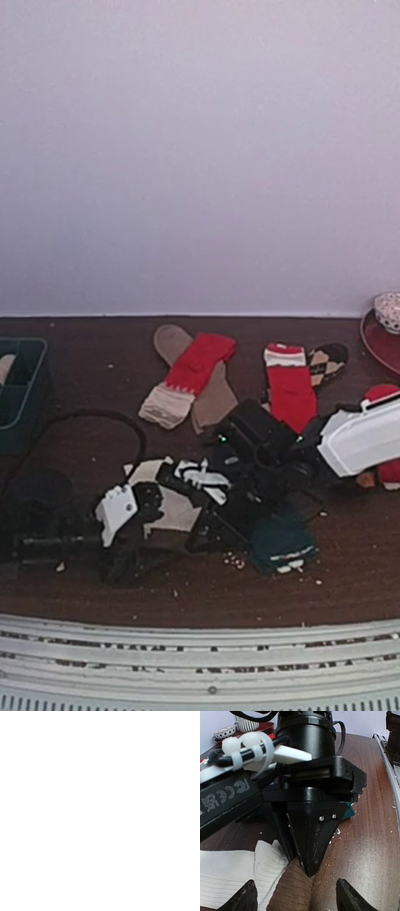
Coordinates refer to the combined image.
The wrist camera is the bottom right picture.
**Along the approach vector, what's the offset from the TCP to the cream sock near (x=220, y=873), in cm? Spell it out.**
four centimetres

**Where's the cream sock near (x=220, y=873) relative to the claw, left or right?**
left

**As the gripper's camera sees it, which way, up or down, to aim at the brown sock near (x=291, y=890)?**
down

